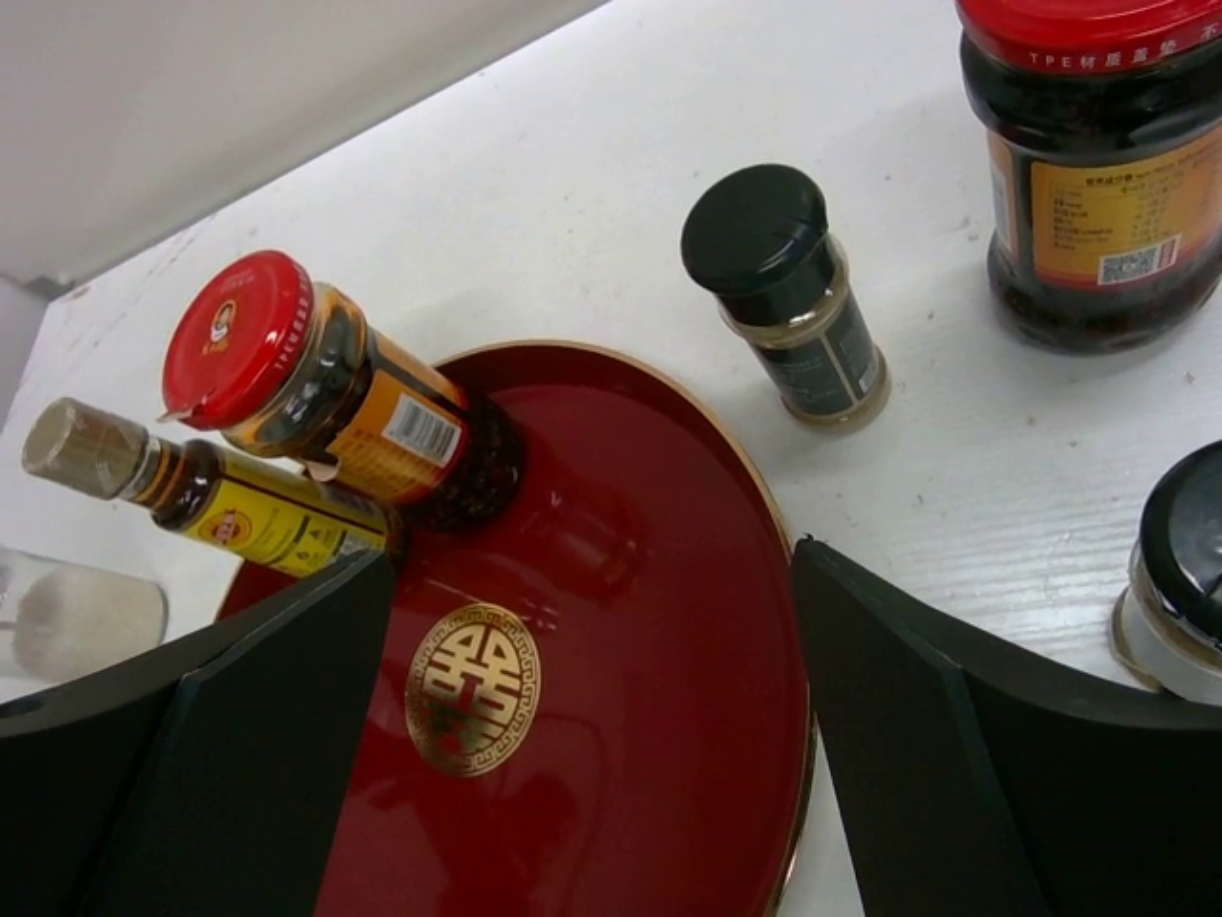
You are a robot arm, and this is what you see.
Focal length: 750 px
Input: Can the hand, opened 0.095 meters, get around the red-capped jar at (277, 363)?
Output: yes
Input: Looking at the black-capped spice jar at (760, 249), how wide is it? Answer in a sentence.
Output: The width of the black-capped spice jar at (760, 249) is 0.037 meters.
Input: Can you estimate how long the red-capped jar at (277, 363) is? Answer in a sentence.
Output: A ruler laid along the red-capped jar at (277, 363) would read about 0.141 meters.
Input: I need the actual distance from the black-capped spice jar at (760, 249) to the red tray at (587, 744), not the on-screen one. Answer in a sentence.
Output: The real-world distance between the black-capped spice jar at (760, 249) and the red tray at (587, 744) is approximately 0.187 meters.
